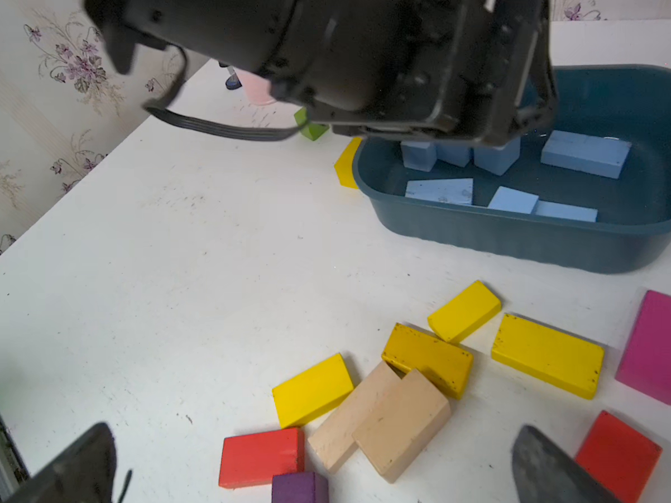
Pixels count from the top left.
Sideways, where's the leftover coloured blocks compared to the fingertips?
Right: 5.9in
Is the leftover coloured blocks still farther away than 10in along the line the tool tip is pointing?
Nope
